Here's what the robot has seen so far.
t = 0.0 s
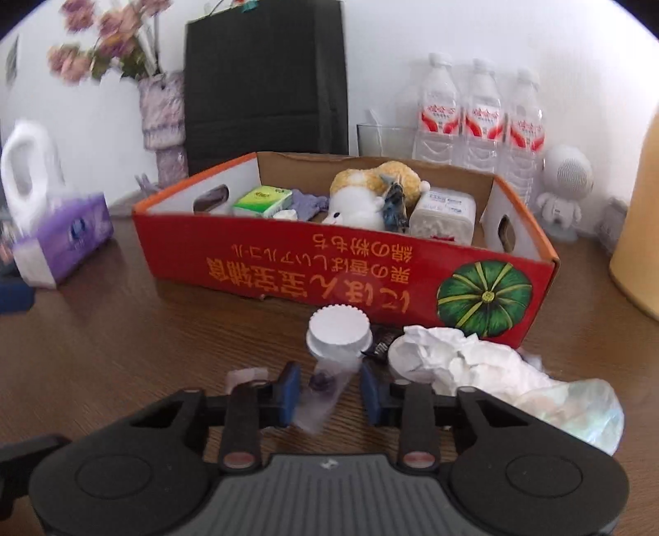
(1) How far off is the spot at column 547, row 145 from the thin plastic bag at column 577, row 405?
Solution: 41.0 cm
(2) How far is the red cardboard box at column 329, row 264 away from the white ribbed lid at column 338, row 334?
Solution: 4.2 cm
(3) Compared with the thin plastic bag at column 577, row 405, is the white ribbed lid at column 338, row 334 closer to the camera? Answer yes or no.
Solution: no
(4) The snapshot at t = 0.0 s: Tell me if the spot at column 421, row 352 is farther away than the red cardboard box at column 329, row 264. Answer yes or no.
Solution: no
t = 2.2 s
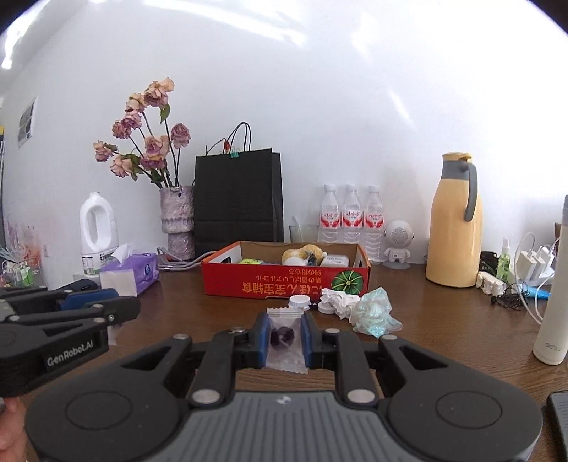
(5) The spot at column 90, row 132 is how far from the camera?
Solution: 90.6 cm
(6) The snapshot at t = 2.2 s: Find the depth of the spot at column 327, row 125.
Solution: 70.6 cm
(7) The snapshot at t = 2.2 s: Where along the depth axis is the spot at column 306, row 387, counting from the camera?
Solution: 25.8 cm
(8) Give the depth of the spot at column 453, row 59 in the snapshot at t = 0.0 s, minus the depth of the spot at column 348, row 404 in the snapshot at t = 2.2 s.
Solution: 25.4 cm
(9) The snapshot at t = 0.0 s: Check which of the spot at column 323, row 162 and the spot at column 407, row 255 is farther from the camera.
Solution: the spot at column 323, row 162
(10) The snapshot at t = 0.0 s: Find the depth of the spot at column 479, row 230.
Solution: 32.4 cm
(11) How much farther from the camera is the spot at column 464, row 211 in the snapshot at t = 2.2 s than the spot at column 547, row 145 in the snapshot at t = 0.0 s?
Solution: 15.3 cm
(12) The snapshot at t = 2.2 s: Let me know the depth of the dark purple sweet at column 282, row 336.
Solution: 12.3 cm
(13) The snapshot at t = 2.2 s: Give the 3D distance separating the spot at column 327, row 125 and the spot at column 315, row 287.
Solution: 50.4 cm
